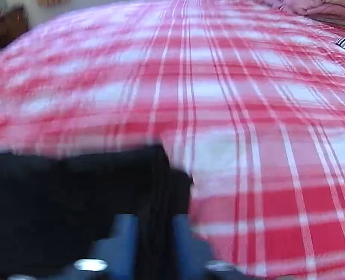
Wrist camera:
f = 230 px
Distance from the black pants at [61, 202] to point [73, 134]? 5.5 inches
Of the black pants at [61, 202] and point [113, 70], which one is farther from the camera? Point [113, 70]
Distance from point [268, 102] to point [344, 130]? 4.8 inches
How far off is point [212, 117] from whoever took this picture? 11.5 inches
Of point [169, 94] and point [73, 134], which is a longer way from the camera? Point [169, 94]
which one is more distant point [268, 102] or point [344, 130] Point [268, 102]
